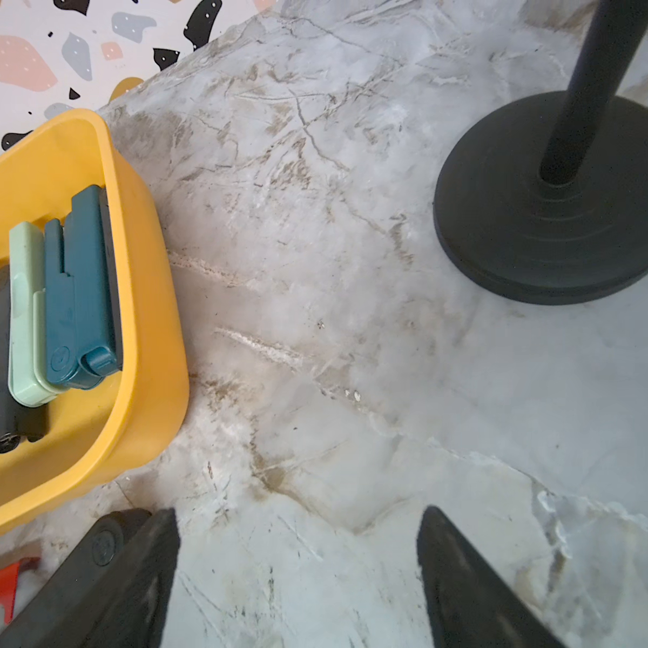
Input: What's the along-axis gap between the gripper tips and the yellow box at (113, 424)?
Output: 6.4 centimeters
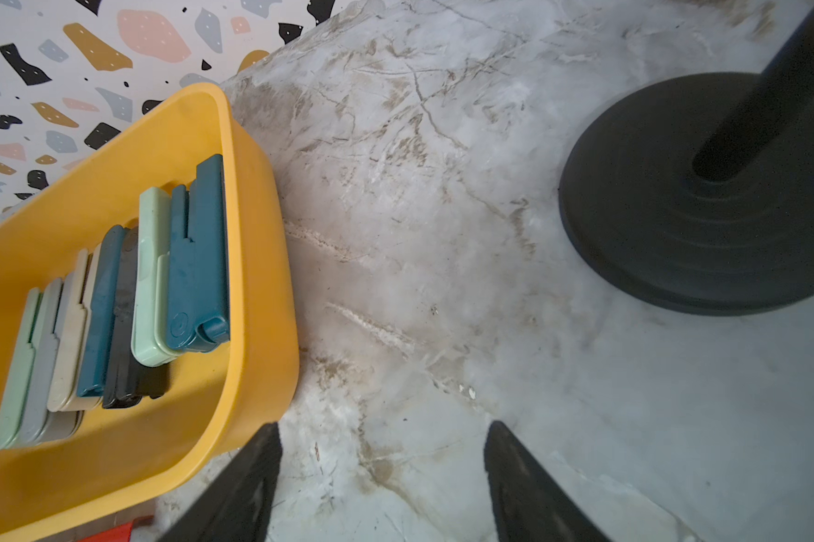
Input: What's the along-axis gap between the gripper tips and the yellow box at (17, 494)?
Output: 8.9 centimeters
